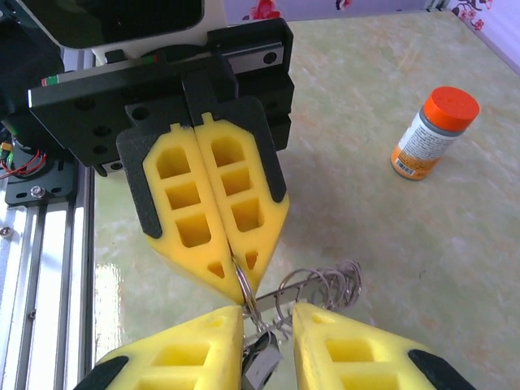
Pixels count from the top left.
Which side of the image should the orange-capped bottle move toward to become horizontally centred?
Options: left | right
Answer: left
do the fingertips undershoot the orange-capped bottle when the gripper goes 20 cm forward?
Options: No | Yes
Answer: Yes
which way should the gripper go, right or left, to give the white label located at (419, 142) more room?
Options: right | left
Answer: left
